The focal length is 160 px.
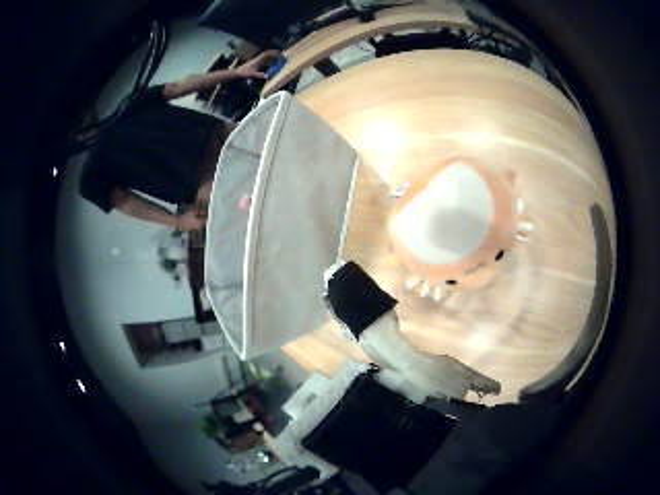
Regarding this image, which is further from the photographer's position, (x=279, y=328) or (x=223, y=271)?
(x=223, y=271)

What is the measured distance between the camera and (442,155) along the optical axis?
163mm

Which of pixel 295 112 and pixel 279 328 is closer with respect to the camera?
pixel 295 112

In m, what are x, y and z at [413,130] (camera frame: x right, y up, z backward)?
(0.132, 0.171, -0.184)

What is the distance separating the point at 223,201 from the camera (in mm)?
284

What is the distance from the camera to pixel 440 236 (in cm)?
9.8

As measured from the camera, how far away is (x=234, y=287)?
0.329m

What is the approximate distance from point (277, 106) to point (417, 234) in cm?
22.8

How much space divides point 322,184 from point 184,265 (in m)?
2.521

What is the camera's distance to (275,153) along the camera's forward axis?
132 mm

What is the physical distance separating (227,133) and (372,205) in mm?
666

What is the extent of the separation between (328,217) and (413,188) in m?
0.123

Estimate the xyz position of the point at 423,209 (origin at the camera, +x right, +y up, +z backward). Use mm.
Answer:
(73, 26, -104)

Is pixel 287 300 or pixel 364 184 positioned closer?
pixel 287 300

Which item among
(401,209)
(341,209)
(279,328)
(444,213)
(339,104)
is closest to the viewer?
(444,213)

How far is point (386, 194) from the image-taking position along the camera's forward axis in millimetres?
215

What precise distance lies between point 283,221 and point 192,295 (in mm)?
2578

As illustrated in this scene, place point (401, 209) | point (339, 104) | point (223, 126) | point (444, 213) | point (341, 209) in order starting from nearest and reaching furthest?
point (444, 213) → point (401, 209) → point (341, 209) → point (339, 104) → point (223, 126)

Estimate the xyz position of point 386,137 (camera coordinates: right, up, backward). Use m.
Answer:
(0.097, 0.172, -0.212)

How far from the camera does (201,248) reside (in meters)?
1.721

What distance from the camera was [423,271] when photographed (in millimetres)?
121

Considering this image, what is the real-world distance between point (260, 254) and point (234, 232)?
0.733ft

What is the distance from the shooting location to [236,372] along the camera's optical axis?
2.492 m
